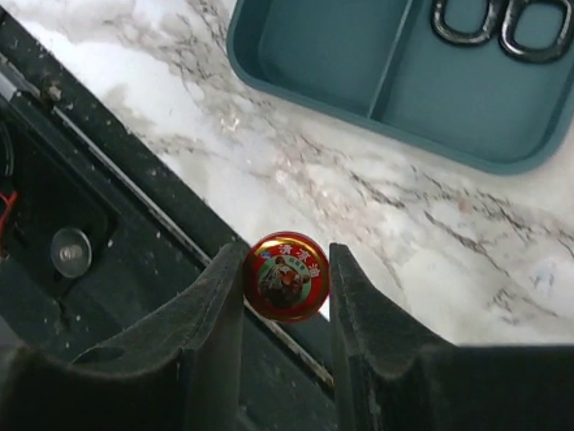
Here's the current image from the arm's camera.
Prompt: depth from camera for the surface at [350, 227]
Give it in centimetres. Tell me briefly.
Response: It's 25.9 cm away.

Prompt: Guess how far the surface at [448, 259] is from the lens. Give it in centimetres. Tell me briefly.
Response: It's about 24.4 cm away.

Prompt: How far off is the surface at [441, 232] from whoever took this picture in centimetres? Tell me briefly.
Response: Roughly 24.4 cm from the viewpoint.

